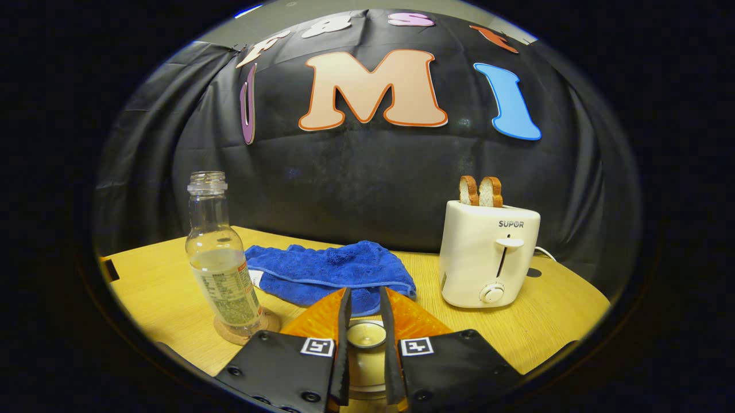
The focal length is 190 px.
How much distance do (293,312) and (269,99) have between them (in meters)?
0.666

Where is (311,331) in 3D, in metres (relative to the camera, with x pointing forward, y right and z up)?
(0.074, -0.030, -0.073)

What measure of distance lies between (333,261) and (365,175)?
247mm

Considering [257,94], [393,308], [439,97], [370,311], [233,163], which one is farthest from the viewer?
[233,163]

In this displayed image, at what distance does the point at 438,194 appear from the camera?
1.358ft

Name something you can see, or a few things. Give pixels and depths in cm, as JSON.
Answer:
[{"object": "small lid knob", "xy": [366, 335], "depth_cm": 9.1}]

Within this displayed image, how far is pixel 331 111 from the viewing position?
0.396m

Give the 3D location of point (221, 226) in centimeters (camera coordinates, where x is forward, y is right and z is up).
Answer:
(12.7, -13.5, -1.6)

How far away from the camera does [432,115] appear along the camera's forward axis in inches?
14.22

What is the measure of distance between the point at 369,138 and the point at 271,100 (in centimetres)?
38.6

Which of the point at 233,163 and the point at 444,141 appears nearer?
the point at 444,141

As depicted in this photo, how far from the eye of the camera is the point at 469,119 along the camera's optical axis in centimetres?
34.3

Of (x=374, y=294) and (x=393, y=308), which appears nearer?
(x=393, y=308)

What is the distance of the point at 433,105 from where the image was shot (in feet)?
1.160

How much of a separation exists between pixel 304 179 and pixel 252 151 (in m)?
0.246

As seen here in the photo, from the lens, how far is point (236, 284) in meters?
0.124

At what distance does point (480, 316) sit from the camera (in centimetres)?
18.8

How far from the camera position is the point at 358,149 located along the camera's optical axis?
16.69 inches
